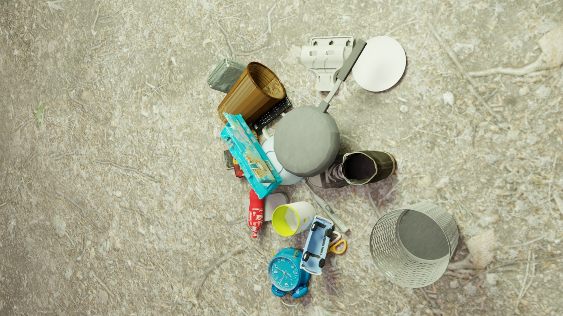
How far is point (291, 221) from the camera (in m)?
1.037
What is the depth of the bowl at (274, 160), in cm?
110.9
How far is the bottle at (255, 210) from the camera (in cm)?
115.9
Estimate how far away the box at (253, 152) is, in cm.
105.9
